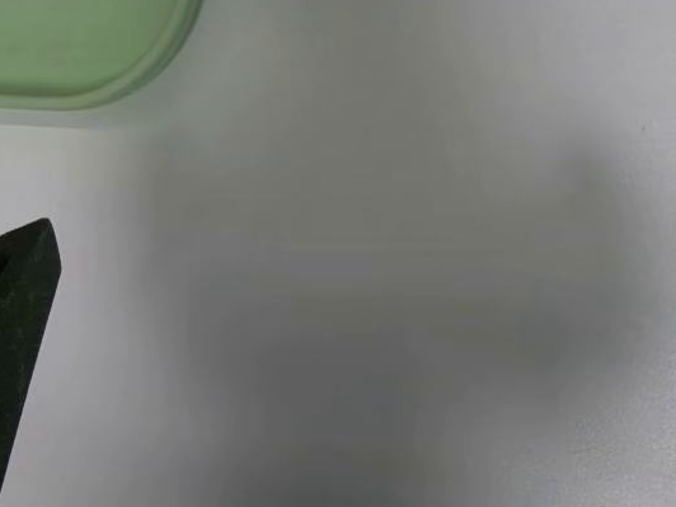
Prompt: How far does pixel (x=280, y=42) lie from the point of view of this shot? Tell me briefly.
Response: Estimated at 19.9 centimeters.

Prompt: Distance from camera to pixel (x=459, y=109): does it exceed 30 centimeters? (yes/no)
Response: No

Prompt: Calculate the distance from pixel (x=290, y=337) to pixel (x=280, y=42). Tell me briefly.
Response: approx 7.1 centimeters

Prompt: What distance separates pixel (x=268, y=95) from pixel (x=578, y=101)? Answer in a sentence.
Response: That's roughly 7.1 centimeters.

Prompt: How far is pixel (x=431, y=491) from where the picture was taken? Tell me briefly.
Response: Approximately 19.3 centimeters.

Prompt: Find the depth of pixel (x=128, y=477). Tell me briefly.
Response: About 21.1 centimeters.

